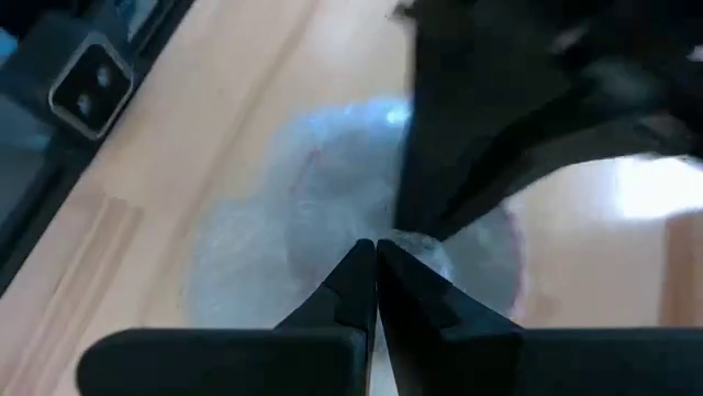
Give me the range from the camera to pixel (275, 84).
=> roughly 22.0 centimeters
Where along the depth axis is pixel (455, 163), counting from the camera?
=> roughly 9.8 centimeters
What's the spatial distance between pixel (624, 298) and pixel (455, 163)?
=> roughly 22.6 centimeters
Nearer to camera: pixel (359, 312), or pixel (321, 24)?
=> pixel (359, 312)
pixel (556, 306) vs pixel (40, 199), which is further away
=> pixel (556, 306)
